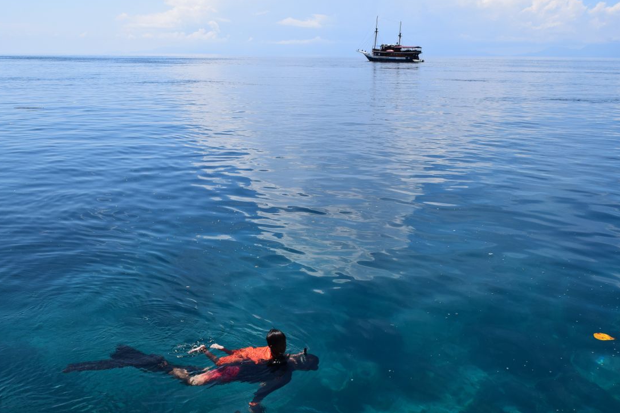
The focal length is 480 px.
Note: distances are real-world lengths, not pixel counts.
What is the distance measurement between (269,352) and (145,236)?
7.22m

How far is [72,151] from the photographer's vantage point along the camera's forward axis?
25.3m

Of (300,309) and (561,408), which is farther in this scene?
(300,309)

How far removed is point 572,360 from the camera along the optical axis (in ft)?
28.1

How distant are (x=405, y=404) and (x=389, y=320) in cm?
236

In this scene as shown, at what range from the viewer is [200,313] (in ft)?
32.6

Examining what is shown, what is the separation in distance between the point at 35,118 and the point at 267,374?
1394 inches

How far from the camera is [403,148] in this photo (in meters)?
26.3

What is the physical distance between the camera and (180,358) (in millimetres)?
8450

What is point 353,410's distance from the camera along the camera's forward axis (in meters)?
7.55

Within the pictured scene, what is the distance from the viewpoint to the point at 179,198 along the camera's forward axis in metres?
17.4

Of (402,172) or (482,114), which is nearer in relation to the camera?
(402,172)

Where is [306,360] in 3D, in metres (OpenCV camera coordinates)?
(-0.07, 2.73, 8.45)

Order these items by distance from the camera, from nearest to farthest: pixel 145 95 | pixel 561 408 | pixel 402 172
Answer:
1. pixel 561 408
2. pixel 402 172
3. pixel 145 95

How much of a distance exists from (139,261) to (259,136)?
61.1 feet

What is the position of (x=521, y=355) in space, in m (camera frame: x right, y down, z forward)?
(3.90, 2.75, 8.78)

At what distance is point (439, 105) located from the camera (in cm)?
4759

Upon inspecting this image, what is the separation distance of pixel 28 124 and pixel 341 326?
1265 inches

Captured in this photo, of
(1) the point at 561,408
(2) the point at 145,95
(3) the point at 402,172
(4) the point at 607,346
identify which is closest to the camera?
(1) the point at 561,408

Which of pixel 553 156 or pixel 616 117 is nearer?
pixel 553 156

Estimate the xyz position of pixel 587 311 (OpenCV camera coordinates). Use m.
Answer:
(5.85, 2.21, 10.03)

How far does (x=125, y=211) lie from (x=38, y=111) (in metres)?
30.0

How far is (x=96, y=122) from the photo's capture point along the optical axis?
34.8 meters
